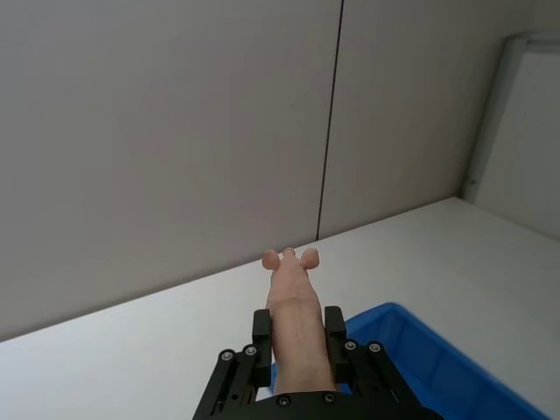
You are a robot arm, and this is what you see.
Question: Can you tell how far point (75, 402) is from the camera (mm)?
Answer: That's 338 millimetres.

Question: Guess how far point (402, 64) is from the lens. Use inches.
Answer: It's 23.1 inches away.

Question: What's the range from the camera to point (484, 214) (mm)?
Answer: Point (484, 214) sits about 767 millimetres away.

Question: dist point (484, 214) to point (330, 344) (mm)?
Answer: That's roughly 747 millimetres.

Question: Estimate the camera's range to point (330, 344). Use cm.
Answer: 15.8 centimetres.

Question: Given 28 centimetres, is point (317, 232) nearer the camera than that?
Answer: No.

